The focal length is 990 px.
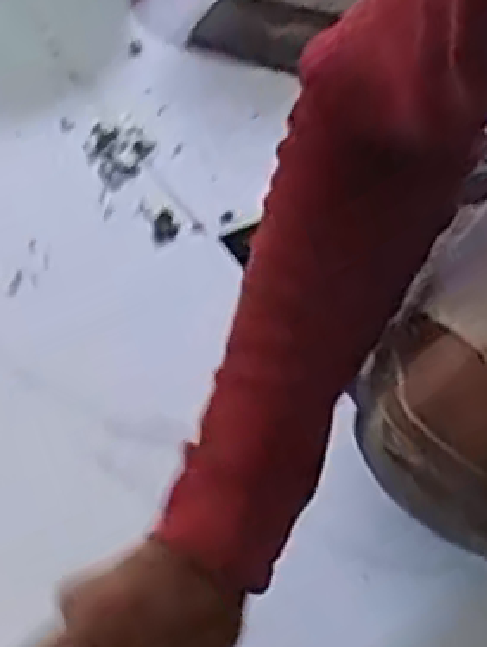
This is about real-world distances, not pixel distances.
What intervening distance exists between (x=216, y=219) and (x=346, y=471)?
28.3cm

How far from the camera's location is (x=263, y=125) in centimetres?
91.0

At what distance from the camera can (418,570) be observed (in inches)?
24.03

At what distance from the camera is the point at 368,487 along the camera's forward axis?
2.027 feet

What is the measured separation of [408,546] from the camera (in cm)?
61.4

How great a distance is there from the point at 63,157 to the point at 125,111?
0.268 ft

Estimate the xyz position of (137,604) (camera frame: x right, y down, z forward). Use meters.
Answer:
(-0.046, 0.124, 0.425)

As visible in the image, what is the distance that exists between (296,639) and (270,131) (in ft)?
1.560

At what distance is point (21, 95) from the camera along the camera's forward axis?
940 mm

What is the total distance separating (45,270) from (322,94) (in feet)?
1.173

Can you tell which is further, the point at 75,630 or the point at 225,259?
the point at 225,259

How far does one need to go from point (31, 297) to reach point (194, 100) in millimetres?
287

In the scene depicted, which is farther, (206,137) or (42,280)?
(206,137)

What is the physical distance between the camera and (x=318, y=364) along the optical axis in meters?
0.462

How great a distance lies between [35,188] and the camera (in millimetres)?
830

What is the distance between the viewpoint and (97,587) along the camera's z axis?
0.433 m

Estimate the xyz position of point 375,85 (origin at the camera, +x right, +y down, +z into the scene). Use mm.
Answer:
(52, -96, 423)

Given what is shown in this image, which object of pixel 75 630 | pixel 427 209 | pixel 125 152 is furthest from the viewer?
pixel 125 152

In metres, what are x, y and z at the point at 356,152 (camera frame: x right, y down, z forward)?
(0.046, -0.071, 0.433)

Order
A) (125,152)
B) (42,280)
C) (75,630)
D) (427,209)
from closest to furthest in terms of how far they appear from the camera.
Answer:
(75,630)
(427,209)
(42,280)
(125,152)

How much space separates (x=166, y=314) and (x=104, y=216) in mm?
106

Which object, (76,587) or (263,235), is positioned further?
(263,235)

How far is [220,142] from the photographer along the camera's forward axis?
895 millimetres
